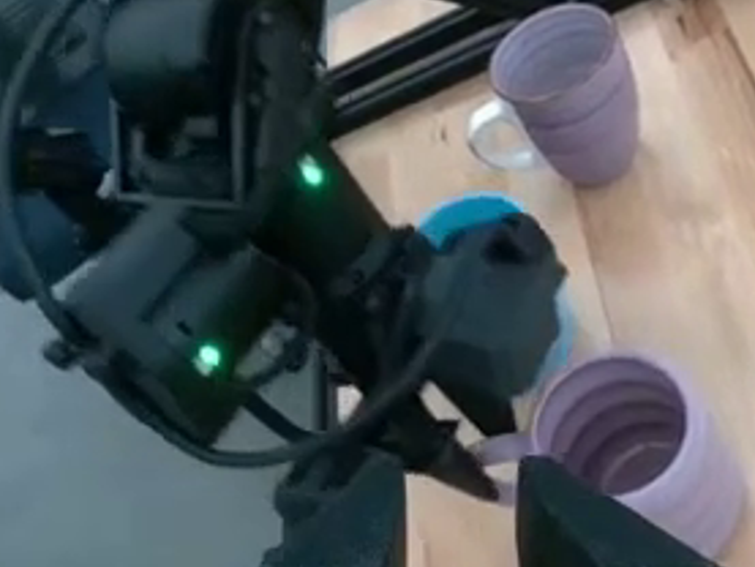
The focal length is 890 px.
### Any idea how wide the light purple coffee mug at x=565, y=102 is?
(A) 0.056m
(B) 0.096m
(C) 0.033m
(B) 0.096m

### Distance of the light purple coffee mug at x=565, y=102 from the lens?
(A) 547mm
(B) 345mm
(A) 547mm

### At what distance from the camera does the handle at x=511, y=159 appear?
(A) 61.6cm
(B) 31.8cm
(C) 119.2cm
(A) 61.6cm

